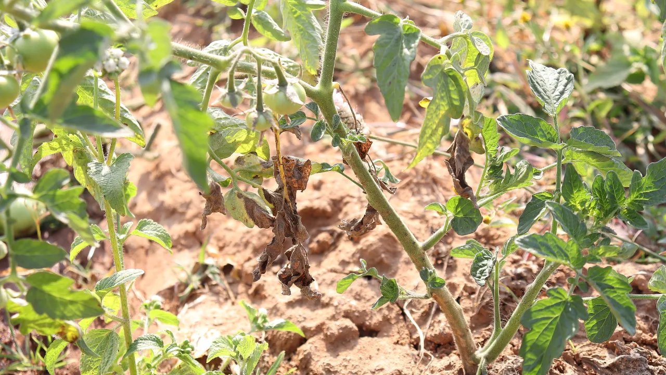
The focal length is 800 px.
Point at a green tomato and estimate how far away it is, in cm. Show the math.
Pixel: (33, 49)
Opposite edges: (11, 61), (57, 36)
Size in pixels = sqrt((57 - 11)^2 + (61 - 36)^2) = 52 px
True size ≈ 3.4 cm
Distance = focal length * true size / size in pixels = 800 * 3.4 / 52 = 52.3 cm
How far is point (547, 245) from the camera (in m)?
0.569
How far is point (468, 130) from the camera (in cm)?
62.6
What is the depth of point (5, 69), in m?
0.539
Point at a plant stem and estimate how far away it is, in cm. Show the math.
Pixel: (517, 314)
Opposite edges: (487, 360), (553, 263)
Size in pixels = sqrt((553 - 487)^2 + (360 - 263)^2) = 117 px
True size ≈ 9.8 cm
Distance = focal length * true size / size in pixels = 800 * 9.8 / 117 = 67.0 cm
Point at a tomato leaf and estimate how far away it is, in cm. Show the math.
Pixel: (394, 58)
Opposite edges: (391, 14), (395, 121)
Size in pixels = sqrt((395 - 391)^2 + (121 - 14)^2) = 107 px
True size ≈ 7.4 cm
Distance = focal length * true size / size in pixels = 800 * 7.4 / 107 = 55.3 cm
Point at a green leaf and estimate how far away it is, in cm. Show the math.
Pixel: (439, 105)
Opposite edges: (411, 166), (445, 56)
Size in pixels = sqrt((445 - 411)^2 + (166 - 56)^2) = 115 px
True size ≈ 8.2 cm
Distance = focal length * true size / size in pixels = 800 * 8.2 / 115 = 57.0 cm
